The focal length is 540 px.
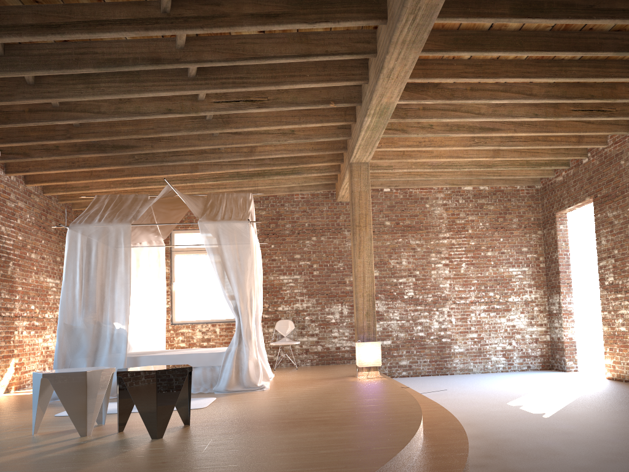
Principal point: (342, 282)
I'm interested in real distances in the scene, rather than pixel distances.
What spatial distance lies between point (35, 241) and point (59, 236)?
0.89 meters

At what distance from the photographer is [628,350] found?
8.22 meters

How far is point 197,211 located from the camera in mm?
7074

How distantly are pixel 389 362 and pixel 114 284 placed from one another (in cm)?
550

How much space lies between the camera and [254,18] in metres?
4.59

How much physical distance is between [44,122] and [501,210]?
809 cm

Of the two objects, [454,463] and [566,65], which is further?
[566,65]

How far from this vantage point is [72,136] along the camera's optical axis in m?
6.69

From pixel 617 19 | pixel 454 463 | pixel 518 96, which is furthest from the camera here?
pixel 518 96

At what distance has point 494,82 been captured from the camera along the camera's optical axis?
21.7 feet

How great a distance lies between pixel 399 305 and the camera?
10.5 meters

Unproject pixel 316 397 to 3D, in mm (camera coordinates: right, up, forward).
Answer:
(-265, -1214, 5750)

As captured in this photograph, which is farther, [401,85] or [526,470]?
[401,85]

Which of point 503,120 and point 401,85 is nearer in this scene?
point 401,85

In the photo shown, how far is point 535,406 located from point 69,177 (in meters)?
7.47

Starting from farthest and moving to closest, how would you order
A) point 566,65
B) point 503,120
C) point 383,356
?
point 383,356 → point 503,120 → point 566,65

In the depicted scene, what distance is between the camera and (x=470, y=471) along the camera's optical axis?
3.79 metres

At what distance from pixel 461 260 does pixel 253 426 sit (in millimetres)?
7326

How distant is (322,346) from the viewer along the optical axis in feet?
33.8

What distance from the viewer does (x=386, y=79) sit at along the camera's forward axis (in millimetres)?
5288

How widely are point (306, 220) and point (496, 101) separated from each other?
187 inches

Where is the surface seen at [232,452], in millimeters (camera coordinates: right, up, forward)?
(-669, -1045, 3349)

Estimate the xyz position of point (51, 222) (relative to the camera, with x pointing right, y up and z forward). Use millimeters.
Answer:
(-4915, 1027, 9168)
